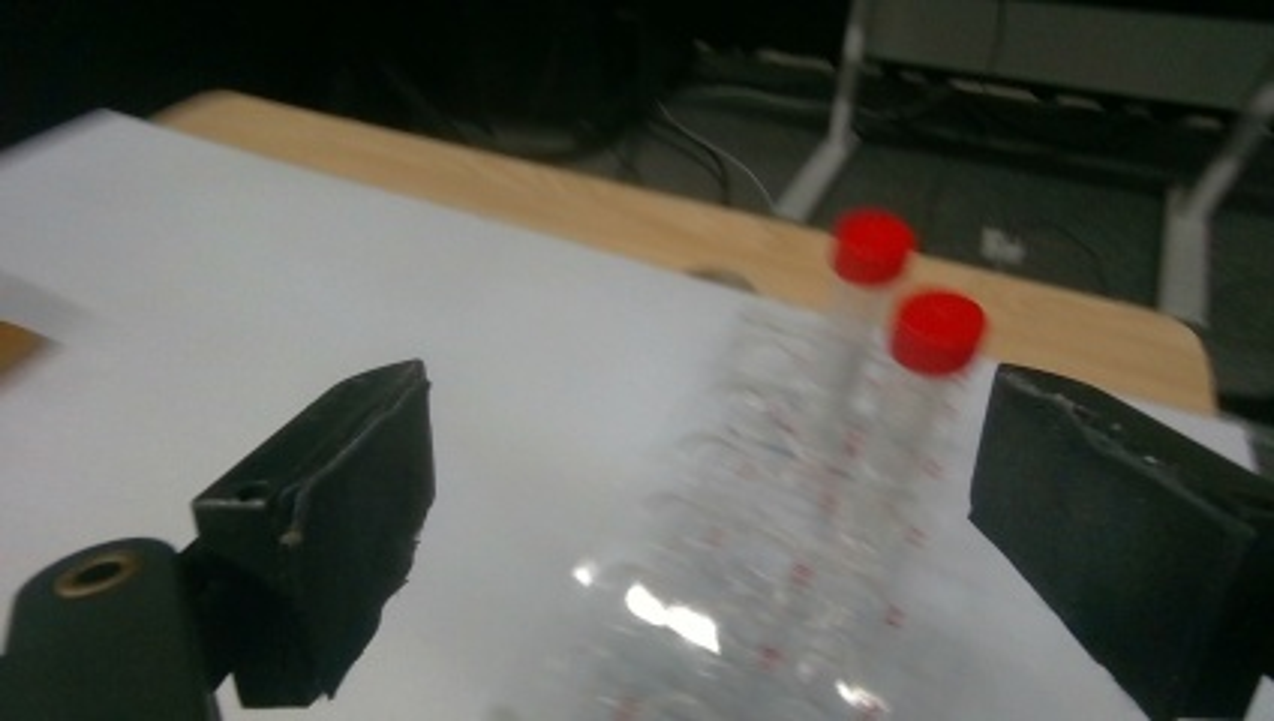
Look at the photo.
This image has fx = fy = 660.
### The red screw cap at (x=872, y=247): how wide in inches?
about 0.7 in

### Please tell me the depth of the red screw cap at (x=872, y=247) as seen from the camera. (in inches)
about 6.7 in

